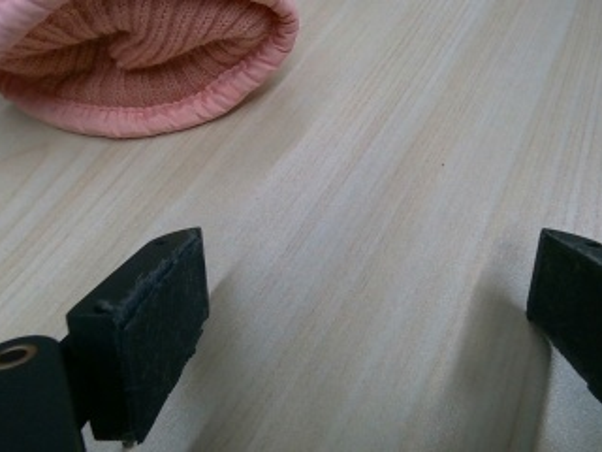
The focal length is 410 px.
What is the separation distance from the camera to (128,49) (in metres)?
0.113

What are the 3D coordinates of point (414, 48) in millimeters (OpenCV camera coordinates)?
(42, -65, 147)

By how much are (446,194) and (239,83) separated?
0.231 feet

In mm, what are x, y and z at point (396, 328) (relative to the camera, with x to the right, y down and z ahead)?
(24, 25, 100)

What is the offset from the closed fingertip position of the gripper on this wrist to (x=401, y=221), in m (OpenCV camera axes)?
(0.010, -0.009, 0.001)

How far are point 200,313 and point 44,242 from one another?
58mm

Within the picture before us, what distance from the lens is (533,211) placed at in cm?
11.3

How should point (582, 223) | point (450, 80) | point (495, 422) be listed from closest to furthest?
1. point (495, 422)
2. point (582, 223)
3. point (450, 80)

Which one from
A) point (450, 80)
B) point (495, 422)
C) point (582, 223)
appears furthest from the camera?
point (450, 80)

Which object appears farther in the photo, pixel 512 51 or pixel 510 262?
pixel 512 51

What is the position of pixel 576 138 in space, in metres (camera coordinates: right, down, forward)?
(0.088, -0.028, 0.123)

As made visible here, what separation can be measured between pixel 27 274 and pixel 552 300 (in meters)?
0.128

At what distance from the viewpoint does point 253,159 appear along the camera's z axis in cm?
12.7

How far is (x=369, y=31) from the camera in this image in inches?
6.00

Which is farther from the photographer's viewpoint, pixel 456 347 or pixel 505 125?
pixel 505 125

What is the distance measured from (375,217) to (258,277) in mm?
36

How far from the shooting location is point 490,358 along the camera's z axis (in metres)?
0.095

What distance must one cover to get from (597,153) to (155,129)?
5.43 inches

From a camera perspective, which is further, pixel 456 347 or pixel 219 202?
pixel 219 202

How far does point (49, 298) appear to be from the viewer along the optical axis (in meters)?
0.109

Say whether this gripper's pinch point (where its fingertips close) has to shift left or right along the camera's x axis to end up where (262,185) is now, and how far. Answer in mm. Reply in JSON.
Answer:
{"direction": "left", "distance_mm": 30}

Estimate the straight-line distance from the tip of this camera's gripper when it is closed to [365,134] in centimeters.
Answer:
4.0

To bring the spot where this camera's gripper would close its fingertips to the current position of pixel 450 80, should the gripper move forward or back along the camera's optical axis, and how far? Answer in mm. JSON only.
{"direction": "forward", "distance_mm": 26}

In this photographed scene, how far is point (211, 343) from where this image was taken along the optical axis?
0.101 metres

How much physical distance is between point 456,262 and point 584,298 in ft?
0.124

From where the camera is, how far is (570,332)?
0.245 feet

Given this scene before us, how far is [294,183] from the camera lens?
0.399 feet
